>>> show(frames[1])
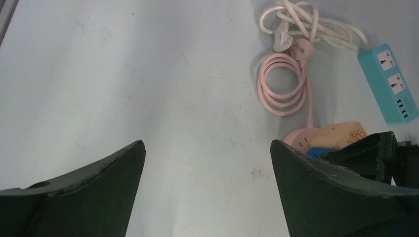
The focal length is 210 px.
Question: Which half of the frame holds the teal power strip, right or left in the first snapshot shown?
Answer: right

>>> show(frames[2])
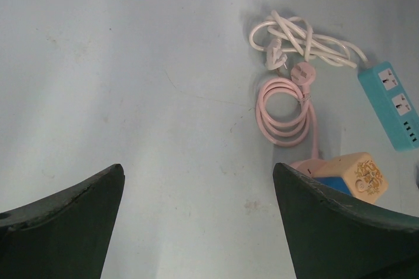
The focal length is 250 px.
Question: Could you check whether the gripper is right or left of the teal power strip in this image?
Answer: left

